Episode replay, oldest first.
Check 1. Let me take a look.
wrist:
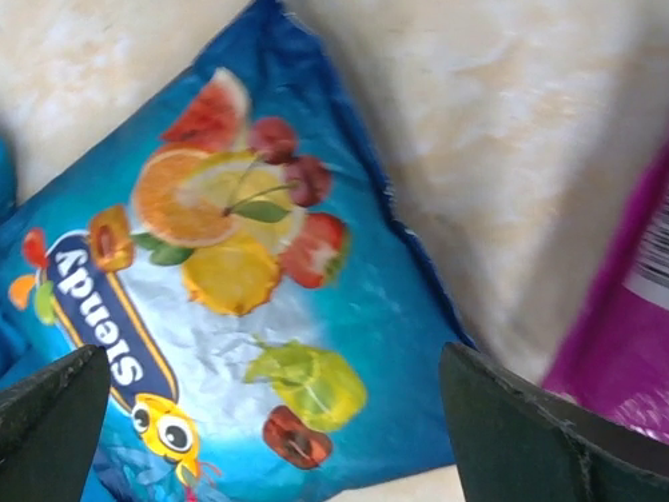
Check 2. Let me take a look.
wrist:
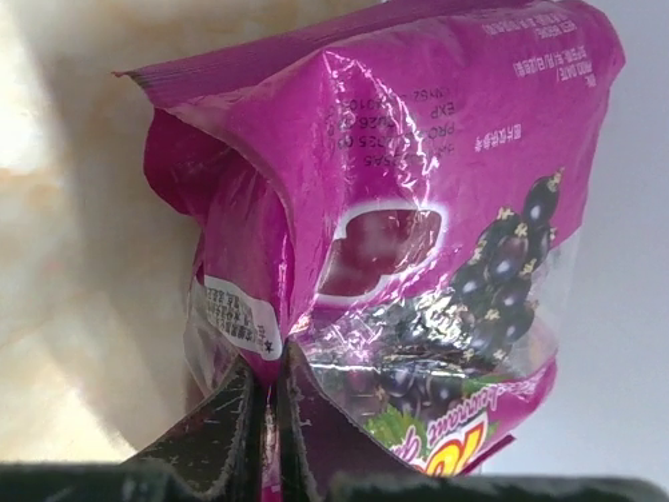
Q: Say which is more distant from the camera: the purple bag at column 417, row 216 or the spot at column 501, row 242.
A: spot at column 501, row 242
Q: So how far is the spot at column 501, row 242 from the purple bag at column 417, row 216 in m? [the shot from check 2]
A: 0.034
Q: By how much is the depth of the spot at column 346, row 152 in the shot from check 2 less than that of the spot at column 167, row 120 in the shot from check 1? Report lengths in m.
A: 0.108
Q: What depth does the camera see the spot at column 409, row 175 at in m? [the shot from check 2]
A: 0.131
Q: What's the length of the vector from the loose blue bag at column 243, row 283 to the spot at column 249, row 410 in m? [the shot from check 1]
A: 0.051
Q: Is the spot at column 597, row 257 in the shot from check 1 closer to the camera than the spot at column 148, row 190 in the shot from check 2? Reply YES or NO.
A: NO
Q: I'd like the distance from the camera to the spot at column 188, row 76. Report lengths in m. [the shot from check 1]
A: 0.234
